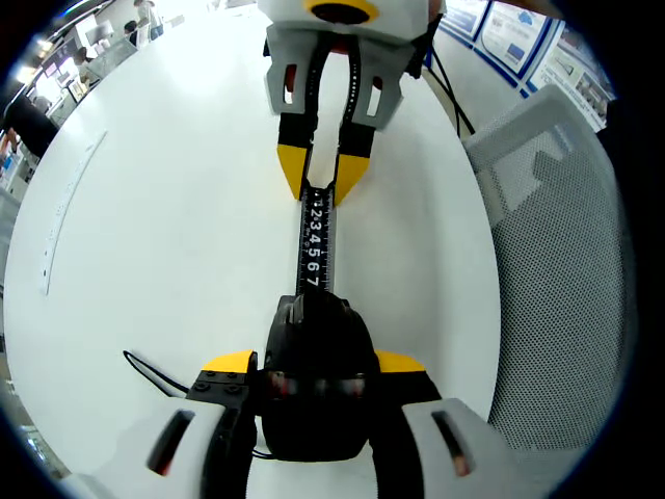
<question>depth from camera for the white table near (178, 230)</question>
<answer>around 156 millimeters</answer>
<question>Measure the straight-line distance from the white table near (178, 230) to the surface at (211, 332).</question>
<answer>around 90 millimeters</answer>
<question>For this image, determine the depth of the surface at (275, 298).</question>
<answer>around 149 millimeters</answer>
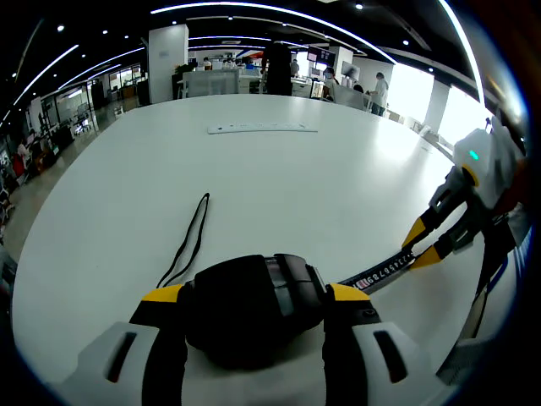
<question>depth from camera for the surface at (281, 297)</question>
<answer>around 66 millimeters</answer>
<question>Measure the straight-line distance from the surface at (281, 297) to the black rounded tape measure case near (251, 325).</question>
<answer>around 18 millimeters</answer>
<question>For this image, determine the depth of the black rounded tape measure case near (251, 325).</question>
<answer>around 63 millimeters</answer>
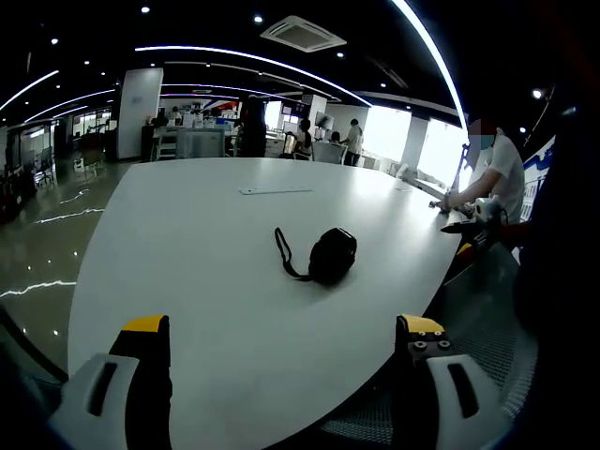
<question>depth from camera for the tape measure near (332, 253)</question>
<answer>around 310 millimeters</answer>
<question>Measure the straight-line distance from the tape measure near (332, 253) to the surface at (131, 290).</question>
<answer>around 326 millimeters</answer>
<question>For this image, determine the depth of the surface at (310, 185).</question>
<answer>around 864 millimeters</answer>
